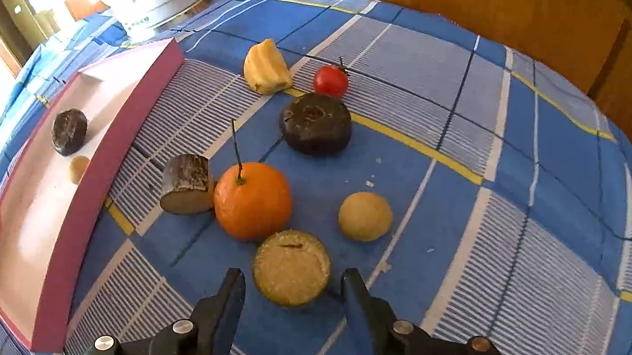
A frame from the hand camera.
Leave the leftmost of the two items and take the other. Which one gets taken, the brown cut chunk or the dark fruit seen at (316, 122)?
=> the dark fruit
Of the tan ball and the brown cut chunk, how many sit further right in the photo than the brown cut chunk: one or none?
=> one
